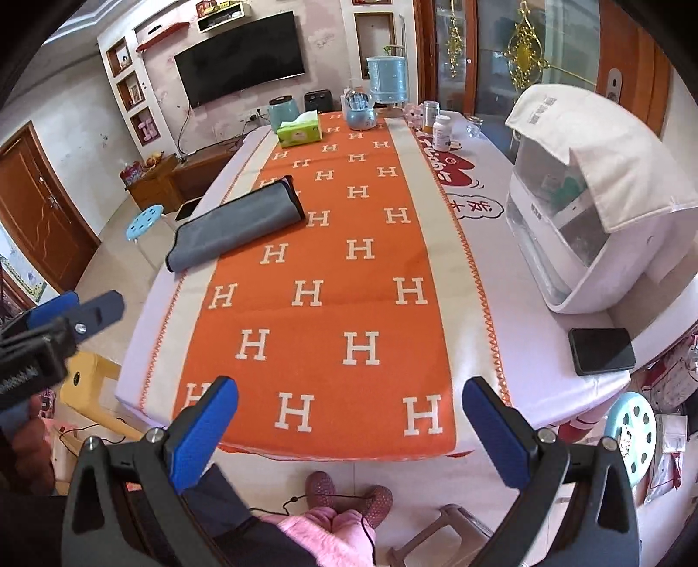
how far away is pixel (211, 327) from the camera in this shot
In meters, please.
Around 0.381 meters
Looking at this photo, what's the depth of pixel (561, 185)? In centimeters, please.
Around 29.7 centimeters
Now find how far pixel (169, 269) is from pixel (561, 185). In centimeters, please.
Around 73.6 centimeters
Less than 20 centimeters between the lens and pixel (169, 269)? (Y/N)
N
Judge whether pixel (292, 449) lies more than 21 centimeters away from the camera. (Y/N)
Y
